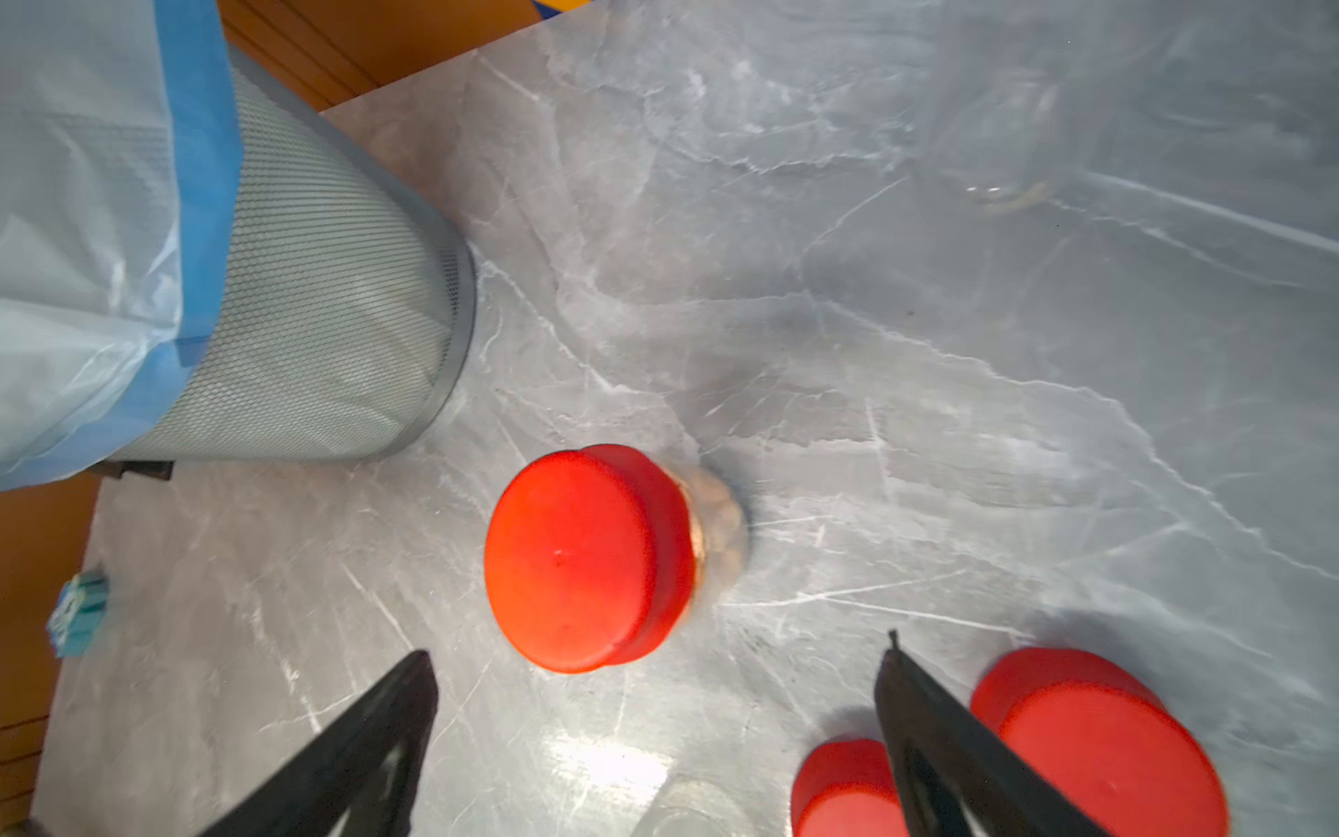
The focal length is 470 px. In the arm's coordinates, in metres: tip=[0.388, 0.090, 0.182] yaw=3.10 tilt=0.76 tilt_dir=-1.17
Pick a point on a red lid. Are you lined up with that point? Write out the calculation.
Red lid: pixel (588, 550)
Going straight down, the gripper lands at: (780, 578)
Gap right in the picture ≈ -0.038 m
Gap up in the picture ≈ 0.019 m
Picture right, in the arm's axes = (cos(yaw), sin(yaw)) = (cos(3.10), sin(3.10)) = (-0.999, 0.042)
Picture up, in the arm's axes = (-sin(yaw), cos(yaw)) = (-0.042, -0.999)
Move = gap right · picture right + gap up · picture up = -0.038 · (-0.999, 0.042) + 0.019 · (-0.042, -0.999) = (0.037, -0.021) m
New position = tip + move = (0.388, 0.090) + (0.037, -0.021) = (0.425, 0.069) m
Length of the move = √(0.037² + (-0.021)²) = 0.043 m
Lined up (within 0.02 m)? 0.043 ≥ 0.02, so no
